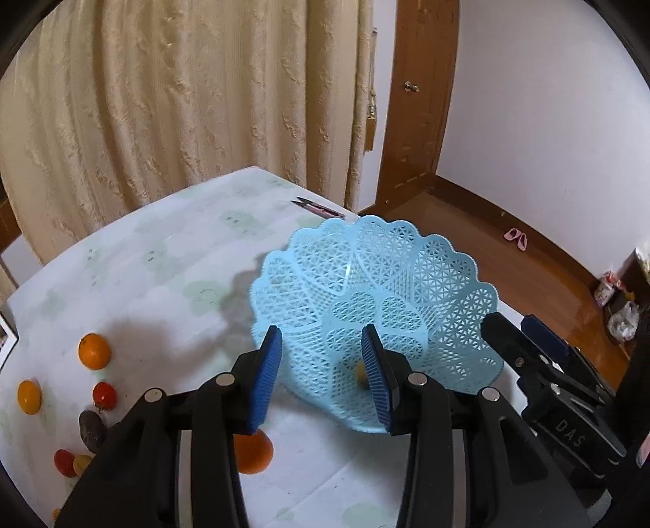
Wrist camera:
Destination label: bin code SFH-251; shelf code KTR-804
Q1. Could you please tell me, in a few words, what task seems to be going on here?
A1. Sorting produce into a basket

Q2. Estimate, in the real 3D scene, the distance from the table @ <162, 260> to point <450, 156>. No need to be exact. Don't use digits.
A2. two hundred forty centimetres

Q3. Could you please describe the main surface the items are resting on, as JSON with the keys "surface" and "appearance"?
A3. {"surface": "table", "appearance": "white with a faint green pattern"}

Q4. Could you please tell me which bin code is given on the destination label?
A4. The bin code on the destination label is SFH-251.

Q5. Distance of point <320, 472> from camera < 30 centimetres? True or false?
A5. true

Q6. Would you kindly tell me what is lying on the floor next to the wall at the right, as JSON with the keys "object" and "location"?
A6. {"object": "pair of pink slippers", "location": "on the floor next to the wall"}

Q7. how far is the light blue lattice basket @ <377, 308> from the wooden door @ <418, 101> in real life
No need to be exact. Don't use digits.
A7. one hundred sixty-eight centimetres

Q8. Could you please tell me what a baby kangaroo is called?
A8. A baby kangaroo is called a joey.

